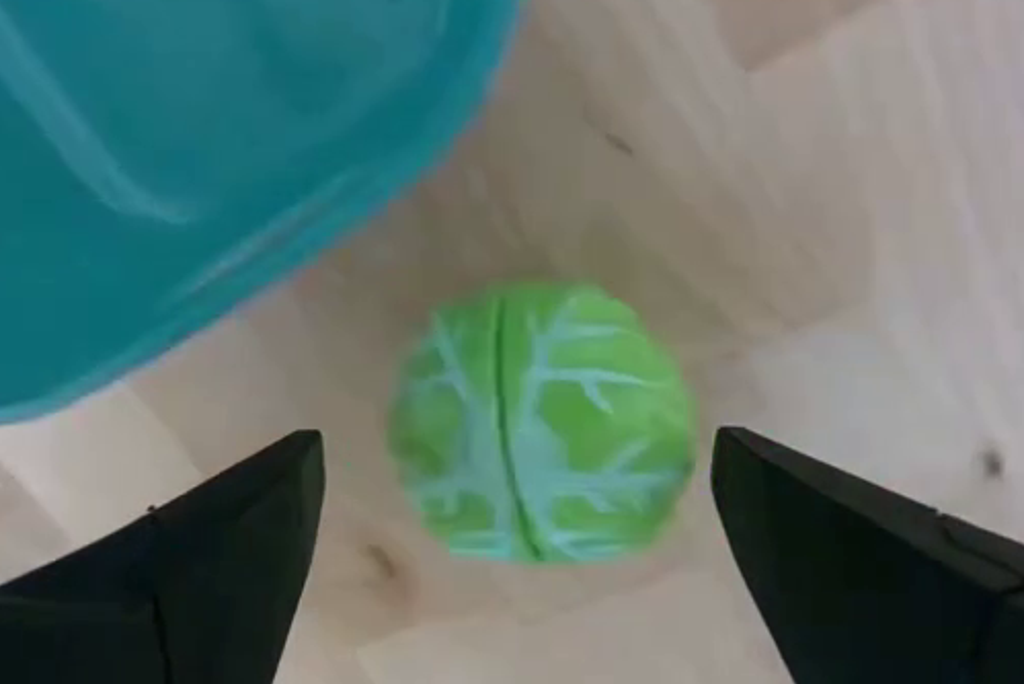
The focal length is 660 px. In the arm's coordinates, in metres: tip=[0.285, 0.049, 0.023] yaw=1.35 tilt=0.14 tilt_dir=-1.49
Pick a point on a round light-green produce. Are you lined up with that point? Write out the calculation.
Round light-green produce: at (542, 413)
Going straight down, the gripper lands at: (515, 455)
Gap right in the image ~ 0.003 m
Gap up in the image ~ 0.009 m
Image right, in the arm's axes = (cos(yaw), sin(yaw)) = (cos(1.35), sin(1.35)) = (0.219, 0.976)
Image up, in the arm's axes = (-sin(yaw), cos(yaw)) = (-0.976, 0.219)
Move = gap right * image right + gap up * image up = 0.003 * (0.219, 0.976) + 0.009 * (-0.976, 0.219) = (-0.008, 0.005) m
Goal = tip + move = (0.285, 0.049) + (-0.008, 0.005) = (0.277, 0.054) m
Distance to move = sqrt((-0.008)**2 + 0.005**2) = 0.009 m
Lined up (within 0.02 m)? 0.009 < 0.02, so yes
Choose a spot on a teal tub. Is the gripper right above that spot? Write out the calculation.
Teal tub: at (95, 140)
Going straight down, the gripper lands at: (515, 455)
Gap right in the image ~ -0.081 m
Gap up in the image ~ 0.046 m
Image right, in the arm's axes = (cos(yaw), sin(yaw)) = (cos(1.35), sin(1.35)) = (0.219, 0.976)
Image up, in the arm's axes = (-sin(yaw), cos(yaw)) = (-0.976, 0.219)
Move = gap right * image right + gap up * image up = -0.081 * (0.219, 0.976) + 0.046 * (-0.976, 0.219) = (-0.063, -0.069) m
Goal = tip + move = (0.285, 0.049) + (-0.063, -0.069) = (0.222, -0.020) m
Distance to move = sqrt((-0.063)**2 + (-0.069)**2) = 0.093 m
Lined up (within 0.02 m)? 0.093 >= 0.02, so no
